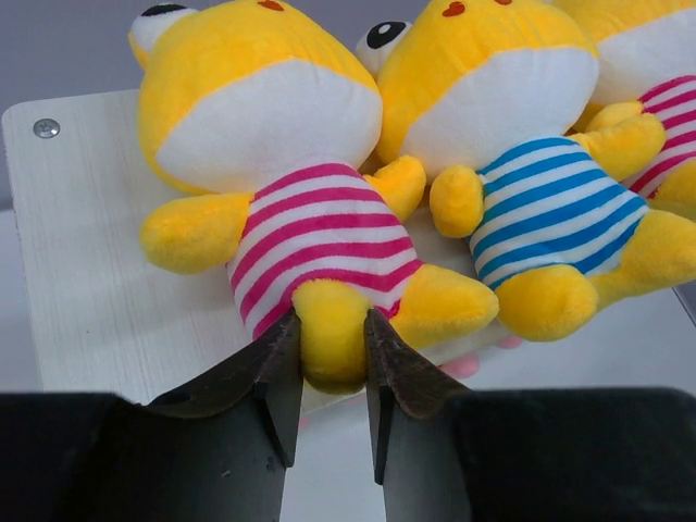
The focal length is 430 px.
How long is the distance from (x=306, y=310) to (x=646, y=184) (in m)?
0.22

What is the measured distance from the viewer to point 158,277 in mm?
201

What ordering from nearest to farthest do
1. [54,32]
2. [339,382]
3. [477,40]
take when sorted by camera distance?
1. [339,382]
2. [477,40]
3. [54,32]

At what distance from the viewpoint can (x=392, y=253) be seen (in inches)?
6.52

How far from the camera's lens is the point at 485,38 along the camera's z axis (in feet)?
0.63

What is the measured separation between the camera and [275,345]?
0.339ft

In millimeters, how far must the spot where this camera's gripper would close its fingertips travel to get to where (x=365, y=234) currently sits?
33

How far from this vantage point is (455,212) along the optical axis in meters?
0.20

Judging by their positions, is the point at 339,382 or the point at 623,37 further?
the point at 623,37

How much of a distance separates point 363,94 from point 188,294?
0.12 meters

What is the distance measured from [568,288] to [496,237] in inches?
1.57

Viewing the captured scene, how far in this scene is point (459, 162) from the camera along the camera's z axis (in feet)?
0.67

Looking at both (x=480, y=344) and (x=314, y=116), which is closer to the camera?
(x=314, y=116)

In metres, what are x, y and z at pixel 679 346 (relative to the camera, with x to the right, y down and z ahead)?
(0.538, 0.130, 0.690)

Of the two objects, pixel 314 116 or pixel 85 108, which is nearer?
pixel 314 116

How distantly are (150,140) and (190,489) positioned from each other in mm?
147

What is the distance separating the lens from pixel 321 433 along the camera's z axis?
52.1cm

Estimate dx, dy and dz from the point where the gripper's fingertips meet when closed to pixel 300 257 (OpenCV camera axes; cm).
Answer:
(-1.2, -2.0, 0.4)

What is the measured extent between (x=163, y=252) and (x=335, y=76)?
97 millimetres

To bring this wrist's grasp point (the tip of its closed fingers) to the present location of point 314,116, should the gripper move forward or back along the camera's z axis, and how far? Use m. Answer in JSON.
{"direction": "forward", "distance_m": 0.021}

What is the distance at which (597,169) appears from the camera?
19.7 centimetres

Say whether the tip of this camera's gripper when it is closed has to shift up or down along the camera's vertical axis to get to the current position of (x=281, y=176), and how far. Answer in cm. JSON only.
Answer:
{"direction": "up", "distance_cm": 5.2}

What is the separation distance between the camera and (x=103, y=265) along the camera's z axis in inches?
7.75

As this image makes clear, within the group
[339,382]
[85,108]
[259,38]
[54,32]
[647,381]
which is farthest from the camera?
[647,381]

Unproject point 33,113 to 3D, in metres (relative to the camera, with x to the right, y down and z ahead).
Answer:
(-0.163, -0.079, 0.216)

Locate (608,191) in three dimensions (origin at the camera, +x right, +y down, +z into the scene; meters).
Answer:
(0.116, -0.034, 0.190)

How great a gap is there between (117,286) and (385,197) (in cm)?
13.0
